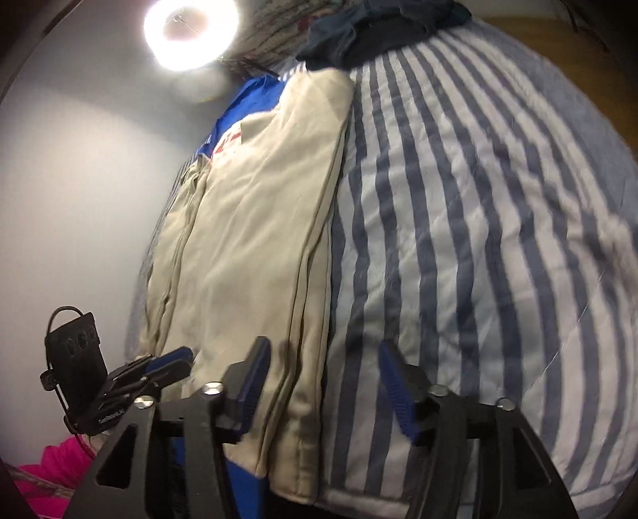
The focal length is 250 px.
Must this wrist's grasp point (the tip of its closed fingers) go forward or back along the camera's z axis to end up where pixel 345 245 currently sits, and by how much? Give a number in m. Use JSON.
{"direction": "forward", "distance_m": 0.046}

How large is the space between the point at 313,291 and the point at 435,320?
3.26 inches

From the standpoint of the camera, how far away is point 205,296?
242 millimetres

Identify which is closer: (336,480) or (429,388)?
(429,388)

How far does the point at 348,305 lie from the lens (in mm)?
158

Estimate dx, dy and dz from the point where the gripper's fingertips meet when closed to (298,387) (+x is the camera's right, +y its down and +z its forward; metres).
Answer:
(-0.012, 0.037, 0.013)

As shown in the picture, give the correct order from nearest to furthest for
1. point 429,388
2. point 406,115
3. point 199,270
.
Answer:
point 429,388 < point 406,115 < point 199,270

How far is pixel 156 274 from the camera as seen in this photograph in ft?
1.204

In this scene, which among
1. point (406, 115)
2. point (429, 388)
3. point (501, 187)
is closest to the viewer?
point (429, 388)

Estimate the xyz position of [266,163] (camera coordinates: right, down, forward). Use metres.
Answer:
(-0.057, -0.126, 0.259)

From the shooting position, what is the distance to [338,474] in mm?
115

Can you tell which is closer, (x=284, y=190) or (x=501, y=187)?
(x=501, y=187)

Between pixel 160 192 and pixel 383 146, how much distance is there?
0.824 m

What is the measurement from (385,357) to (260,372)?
0.179ft

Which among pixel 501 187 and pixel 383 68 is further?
pixel 383 68

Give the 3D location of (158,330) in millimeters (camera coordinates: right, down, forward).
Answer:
(-242, 90, 309)

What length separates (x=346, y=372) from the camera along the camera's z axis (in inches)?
5.58

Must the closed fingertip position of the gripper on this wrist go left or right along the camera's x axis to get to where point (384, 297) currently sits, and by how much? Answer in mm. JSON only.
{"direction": "right", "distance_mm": 41}

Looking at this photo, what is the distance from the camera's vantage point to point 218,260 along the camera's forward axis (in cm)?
24.8

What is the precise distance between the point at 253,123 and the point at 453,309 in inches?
14.89

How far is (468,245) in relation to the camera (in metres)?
0.120

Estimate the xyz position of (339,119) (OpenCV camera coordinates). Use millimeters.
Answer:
(24, -156, 213)

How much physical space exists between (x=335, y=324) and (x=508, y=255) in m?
0.117

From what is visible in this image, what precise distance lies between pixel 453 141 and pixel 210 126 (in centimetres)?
110.7

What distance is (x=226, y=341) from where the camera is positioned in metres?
0.194

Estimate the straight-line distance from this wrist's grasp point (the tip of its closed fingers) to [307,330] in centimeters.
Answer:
2.8

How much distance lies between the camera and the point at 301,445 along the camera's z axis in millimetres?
125
